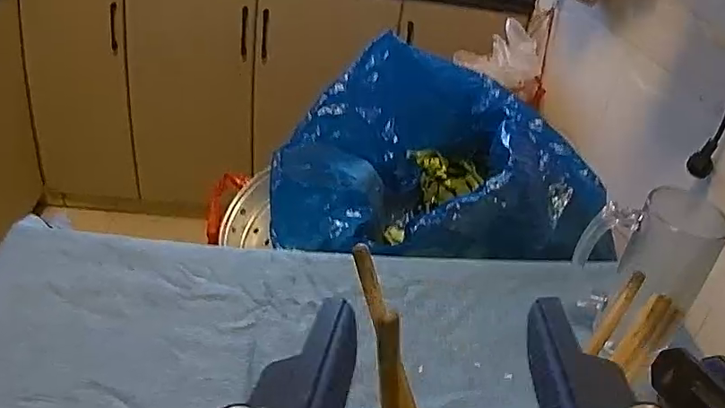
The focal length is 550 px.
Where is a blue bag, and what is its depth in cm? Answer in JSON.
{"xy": [344, 177], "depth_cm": 73.4}
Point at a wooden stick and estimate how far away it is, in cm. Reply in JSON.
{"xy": [623, 299], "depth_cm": 25.7}
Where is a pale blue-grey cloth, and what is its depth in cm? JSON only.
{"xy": [85, 335], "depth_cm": 37.1}
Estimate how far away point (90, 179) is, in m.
1.47
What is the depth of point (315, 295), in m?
0.48
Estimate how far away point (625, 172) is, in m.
0.91
